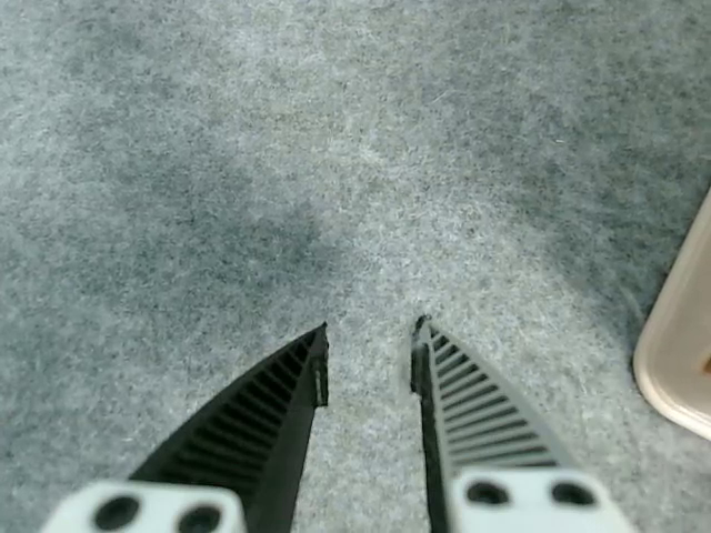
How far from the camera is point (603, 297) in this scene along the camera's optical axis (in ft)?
0.542

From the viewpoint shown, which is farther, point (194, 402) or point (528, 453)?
point (194, 402)

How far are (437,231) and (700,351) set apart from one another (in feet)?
0.302

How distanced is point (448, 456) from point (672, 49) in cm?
17.1

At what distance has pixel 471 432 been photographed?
93 mm

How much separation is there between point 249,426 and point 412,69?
13.8cm

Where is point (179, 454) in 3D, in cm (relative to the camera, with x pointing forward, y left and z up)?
(8.4, 2.9, -3.1)

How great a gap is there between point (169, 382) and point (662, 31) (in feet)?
0.690

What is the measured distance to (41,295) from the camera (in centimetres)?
17.3

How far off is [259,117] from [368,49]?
4.6cm

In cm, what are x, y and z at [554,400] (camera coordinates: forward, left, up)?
(16.1, -6.4, -4.3)

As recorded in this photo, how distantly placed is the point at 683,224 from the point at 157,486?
0.174 metres

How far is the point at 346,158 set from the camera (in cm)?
17.6

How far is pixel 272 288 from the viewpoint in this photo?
17.0cm

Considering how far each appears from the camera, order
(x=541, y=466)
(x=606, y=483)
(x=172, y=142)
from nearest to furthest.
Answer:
1. (x=541, y=466)
2. (x=606, y=483)
3. (x=172, y=142)

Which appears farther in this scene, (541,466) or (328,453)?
(328,453)

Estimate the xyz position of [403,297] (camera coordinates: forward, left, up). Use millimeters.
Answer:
(168, -16, -10)

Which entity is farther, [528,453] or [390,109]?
[390,109]

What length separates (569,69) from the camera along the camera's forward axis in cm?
17.7

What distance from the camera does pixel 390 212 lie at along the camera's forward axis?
0.172 m

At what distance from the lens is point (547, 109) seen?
0.176m

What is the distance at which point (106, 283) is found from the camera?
0.173 m

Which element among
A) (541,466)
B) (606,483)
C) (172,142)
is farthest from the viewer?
(172,142)
